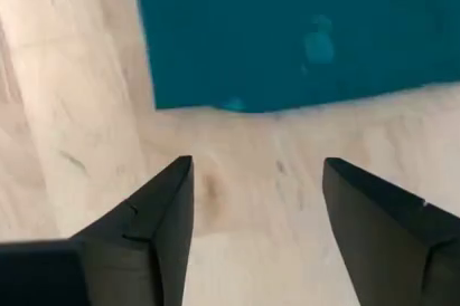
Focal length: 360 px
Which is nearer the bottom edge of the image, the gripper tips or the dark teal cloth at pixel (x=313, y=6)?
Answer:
the gripper tips
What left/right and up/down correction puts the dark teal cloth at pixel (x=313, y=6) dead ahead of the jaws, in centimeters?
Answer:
right: 2.4, up: 4.3
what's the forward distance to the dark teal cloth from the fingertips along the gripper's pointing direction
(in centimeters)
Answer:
5.9
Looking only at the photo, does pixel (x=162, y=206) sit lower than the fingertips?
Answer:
yes
